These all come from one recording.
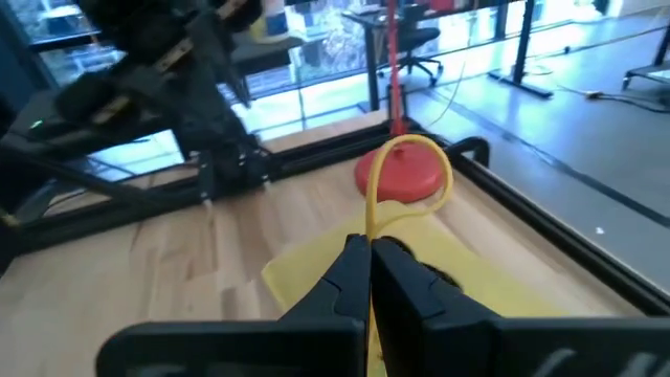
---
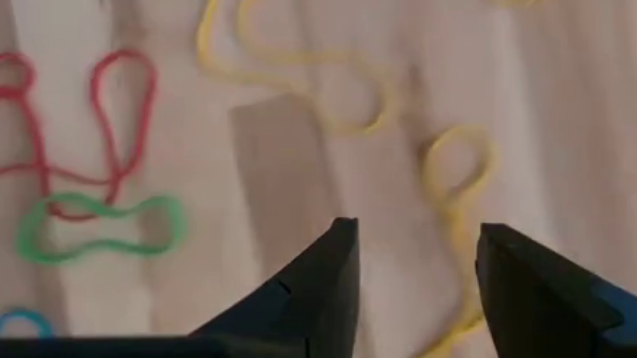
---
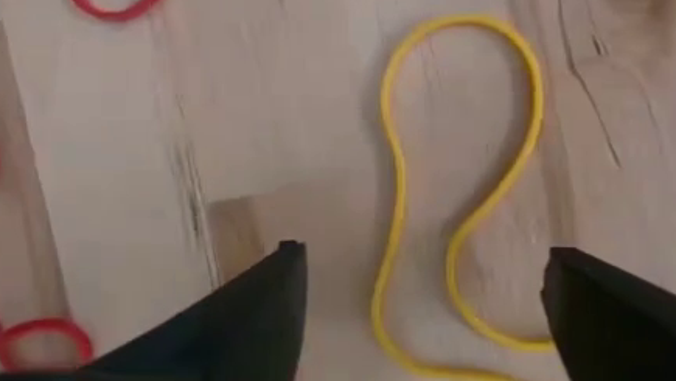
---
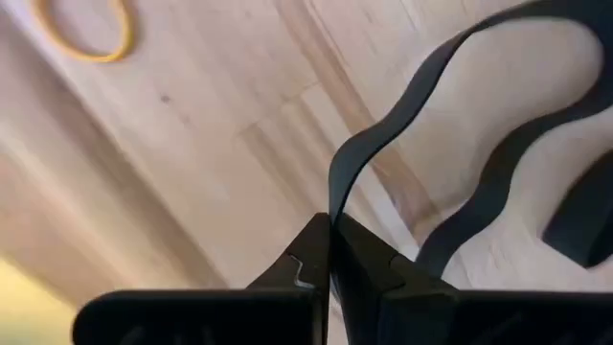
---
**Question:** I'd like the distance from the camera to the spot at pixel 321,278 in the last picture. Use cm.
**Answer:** ~6.3 cm.

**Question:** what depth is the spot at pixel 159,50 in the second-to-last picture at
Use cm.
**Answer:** ~12.7 cm.

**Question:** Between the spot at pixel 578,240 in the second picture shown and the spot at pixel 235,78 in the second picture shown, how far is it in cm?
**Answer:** ~16.9 cm.

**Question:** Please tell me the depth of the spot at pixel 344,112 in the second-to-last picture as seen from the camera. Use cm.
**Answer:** ~11.9 cm.

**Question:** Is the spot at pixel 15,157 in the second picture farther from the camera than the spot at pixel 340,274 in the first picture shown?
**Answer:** Yep.

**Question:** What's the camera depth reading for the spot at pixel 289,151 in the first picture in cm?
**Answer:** ~69.2 cm.

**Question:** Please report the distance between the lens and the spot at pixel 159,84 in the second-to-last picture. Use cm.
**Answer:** ~12.8 cm.

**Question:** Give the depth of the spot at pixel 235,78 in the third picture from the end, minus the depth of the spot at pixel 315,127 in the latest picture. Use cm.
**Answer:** 8.0 cm.

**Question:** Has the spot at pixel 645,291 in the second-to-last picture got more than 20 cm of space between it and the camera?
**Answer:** Nope.

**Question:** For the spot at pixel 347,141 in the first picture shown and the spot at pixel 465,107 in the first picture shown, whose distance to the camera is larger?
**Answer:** The spot at pixel 465,107 in the first picture shown.

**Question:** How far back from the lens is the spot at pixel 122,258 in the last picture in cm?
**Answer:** ~15.3 cm.

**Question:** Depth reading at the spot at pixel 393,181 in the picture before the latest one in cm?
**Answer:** ~11.9 cm.

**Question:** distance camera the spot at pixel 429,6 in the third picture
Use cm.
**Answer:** ~11.2 cm.

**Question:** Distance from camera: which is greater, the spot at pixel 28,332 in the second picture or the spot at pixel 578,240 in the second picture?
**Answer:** The spot at pixel 28,332 in the second picture.

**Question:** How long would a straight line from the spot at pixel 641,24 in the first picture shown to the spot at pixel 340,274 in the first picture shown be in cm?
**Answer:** ~543.7 cm.

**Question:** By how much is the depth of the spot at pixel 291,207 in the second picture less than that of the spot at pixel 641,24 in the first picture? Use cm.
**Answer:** 364.3 cm.

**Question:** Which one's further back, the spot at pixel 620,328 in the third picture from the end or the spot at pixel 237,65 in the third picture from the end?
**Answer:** The spot at pixel 237,65 in the third picture from the end.

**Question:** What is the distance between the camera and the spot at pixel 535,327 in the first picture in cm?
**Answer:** ~3.5 cm.

